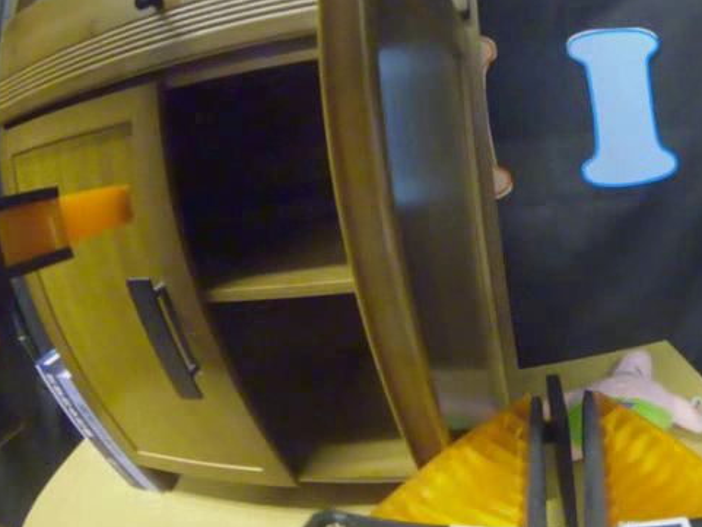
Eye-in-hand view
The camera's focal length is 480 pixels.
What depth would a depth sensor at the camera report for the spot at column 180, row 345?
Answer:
about 43.5 centimetres
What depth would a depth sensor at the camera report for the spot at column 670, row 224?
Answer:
about 66.6 centimetres
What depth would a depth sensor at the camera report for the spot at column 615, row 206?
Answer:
about 68.2 centimetres
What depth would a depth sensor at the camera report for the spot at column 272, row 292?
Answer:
about 39.0 centimetres
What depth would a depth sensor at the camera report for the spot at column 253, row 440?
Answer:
about 48.8 centimetres
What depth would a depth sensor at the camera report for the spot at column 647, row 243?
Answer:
about 69.0 centimetres
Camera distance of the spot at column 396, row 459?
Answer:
about 50.0 centimetres
